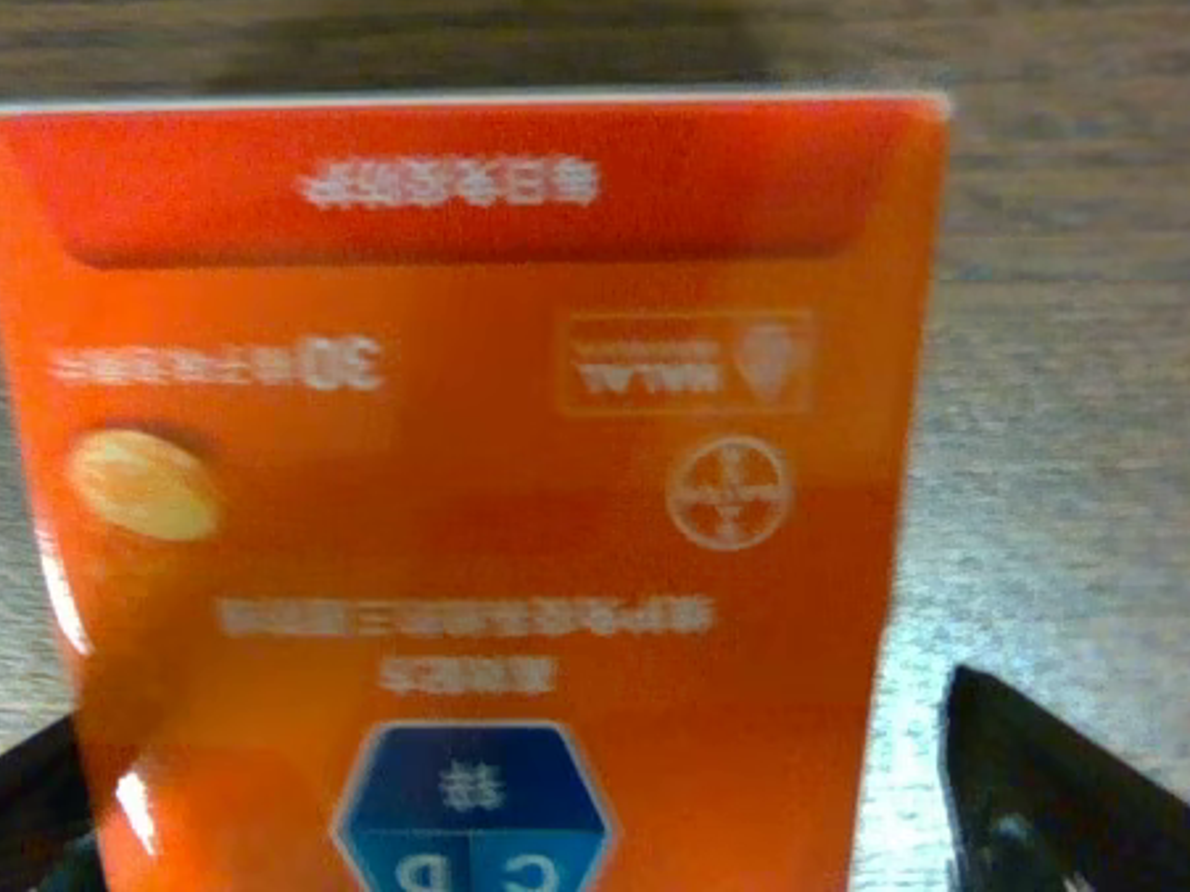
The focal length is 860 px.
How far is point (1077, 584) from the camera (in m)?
0.106
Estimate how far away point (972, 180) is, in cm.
9.4
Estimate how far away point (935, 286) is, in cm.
9.7
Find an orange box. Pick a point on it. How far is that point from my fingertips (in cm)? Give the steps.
Where the fingertips would meet: pixel (518, 728), depth ≈ 9.5 cm
Orange box: pixel (460, 352), depth ≈ 6.1 cm
Forward = object depth - fingertip depth = 6.1 - 9.5 = -3.4 cm
Right of the fingertips ≈ -0.4 cm
Down from the fingertips ≈ -3.9 cm
Distance = √(forward² + right² + down²) = √((-3.4)² + (-0.4)² + (-3.9)²) = 5.2 cm
